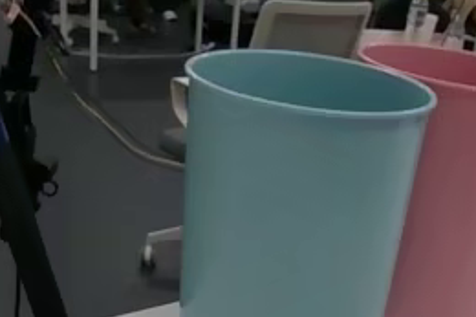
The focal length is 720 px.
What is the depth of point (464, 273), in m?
0.560
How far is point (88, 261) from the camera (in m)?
2.270
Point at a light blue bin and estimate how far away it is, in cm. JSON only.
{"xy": [297, 233], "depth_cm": 40.1}
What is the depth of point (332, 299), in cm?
43.0
